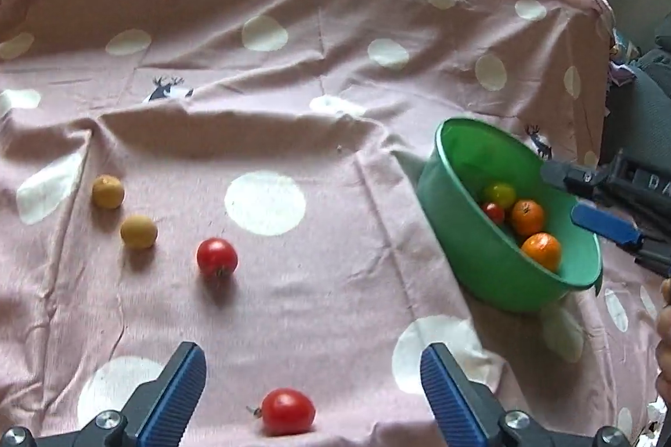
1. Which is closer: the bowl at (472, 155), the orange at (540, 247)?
orange
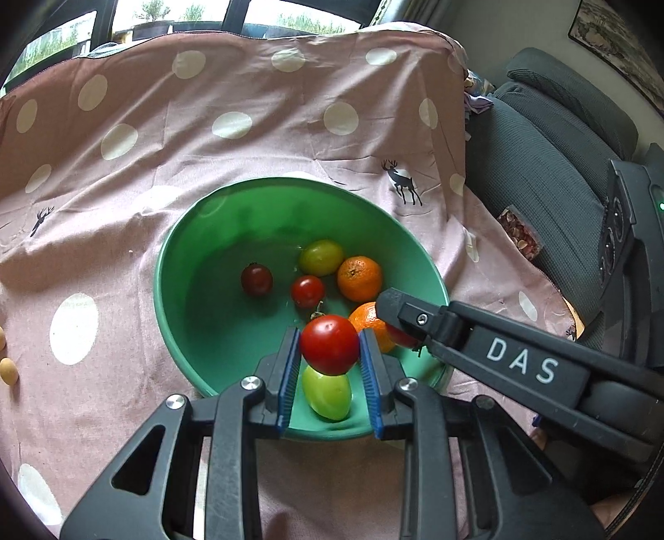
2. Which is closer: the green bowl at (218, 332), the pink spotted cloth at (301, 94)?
green bowl
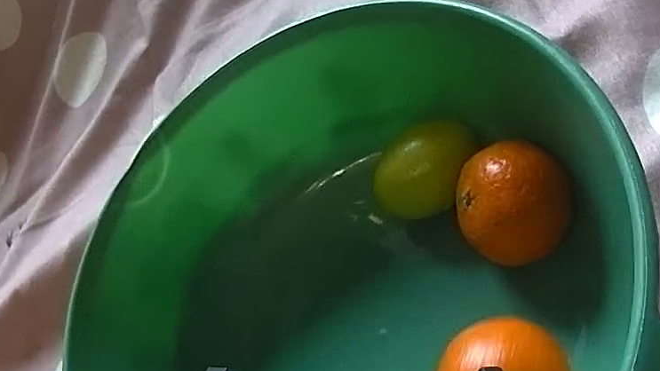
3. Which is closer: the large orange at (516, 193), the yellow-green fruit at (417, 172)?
large orange
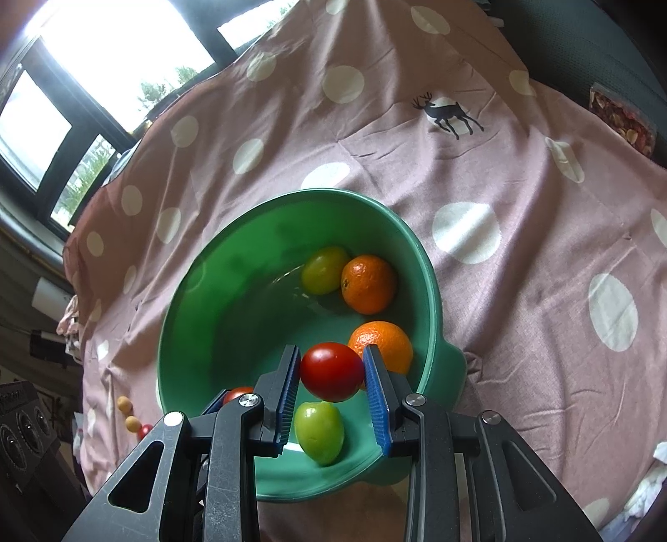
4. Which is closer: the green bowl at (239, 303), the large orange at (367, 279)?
large orange
